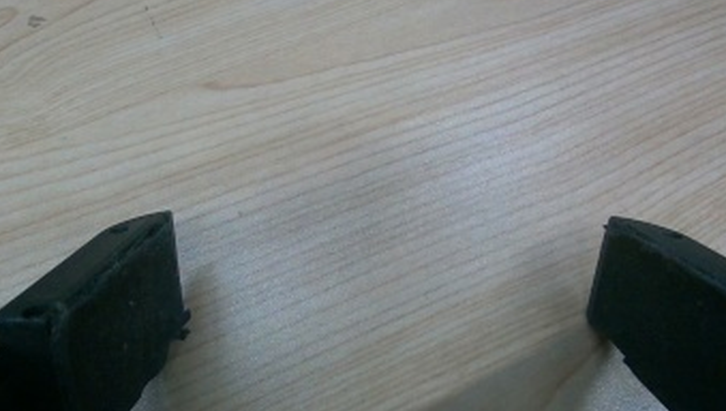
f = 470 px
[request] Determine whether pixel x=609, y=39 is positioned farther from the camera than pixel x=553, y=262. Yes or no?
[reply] yes
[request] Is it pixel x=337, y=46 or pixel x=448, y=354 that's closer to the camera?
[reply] pixel x=448, y=354
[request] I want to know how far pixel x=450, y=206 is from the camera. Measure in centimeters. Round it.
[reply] 12 centimetres
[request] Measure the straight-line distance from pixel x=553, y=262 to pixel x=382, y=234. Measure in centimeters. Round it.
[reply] 4 centimetres
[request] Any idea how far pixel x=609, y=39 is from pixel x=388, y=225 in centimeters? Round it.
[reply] 10 centimetres
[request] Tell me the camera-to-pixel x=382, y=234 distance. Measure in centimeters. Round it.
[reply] 12 centimetres
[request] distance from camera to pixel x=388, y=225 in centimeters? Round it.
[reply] 12 centimetres
